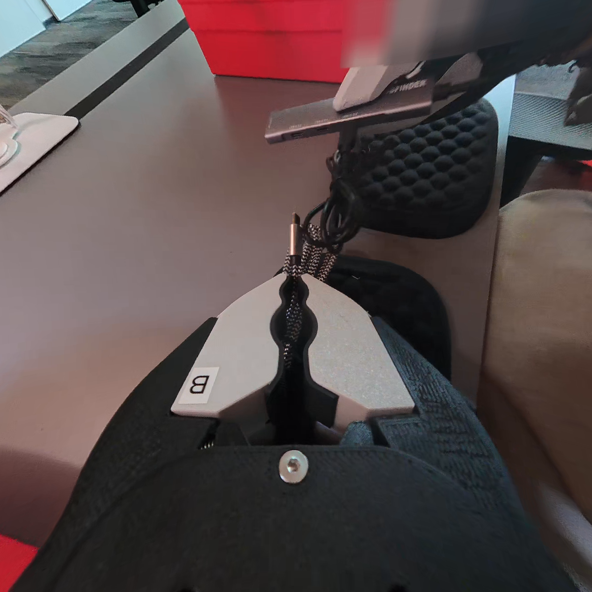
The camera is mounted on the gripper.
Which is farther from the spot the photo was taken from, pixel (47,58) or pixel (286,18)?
pixel (47,58)
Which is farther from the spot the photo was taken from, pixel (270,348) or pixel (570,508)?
pixel (570,508)
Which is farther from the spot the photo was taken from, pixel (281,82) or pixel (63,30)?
pixel (63,30)
